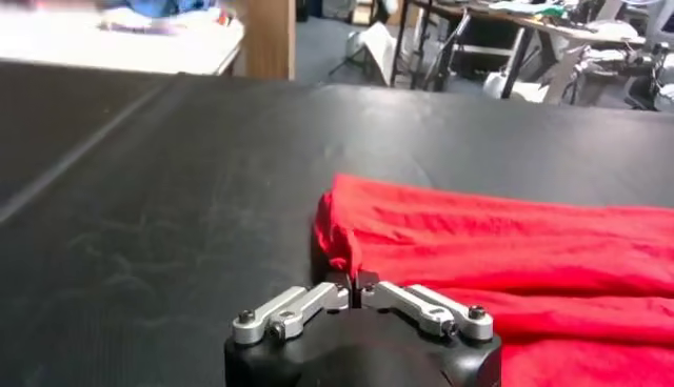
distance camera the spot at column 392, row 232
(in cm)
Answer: The spot at column 392, row 232 appears at a camera distance of 26.8 cm.
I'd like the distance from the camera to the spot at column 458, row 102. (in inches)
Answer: The spot at column 458, row 102 is at a depth of 22.1 in.
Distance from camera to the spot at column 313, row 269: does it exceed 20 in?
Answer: No
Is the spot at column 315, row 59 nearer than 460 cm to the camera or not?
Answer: Yes
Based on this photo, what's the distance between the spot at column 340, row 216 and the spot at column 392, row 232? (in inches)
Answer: In the real scene, the spot at column 340, row 216 and the spot at column 392, row 232 are separated by 1.7 in, point to point.
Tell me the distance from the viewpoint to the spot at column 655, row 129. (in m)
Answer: From where the picture was taken, the spot at column 655, row 129 is about 0.545 m away.
